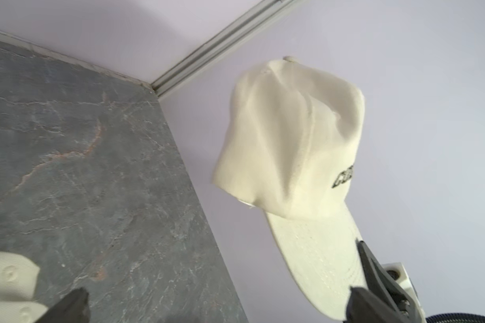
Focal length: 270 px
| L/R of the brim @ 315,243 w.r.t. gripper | Right. |
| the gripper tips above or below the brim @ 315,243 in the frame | Below. |
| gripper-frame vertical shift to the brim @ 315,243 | Down by 64 mm. |
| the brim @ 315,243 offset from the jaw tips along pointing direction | 91 mm. |
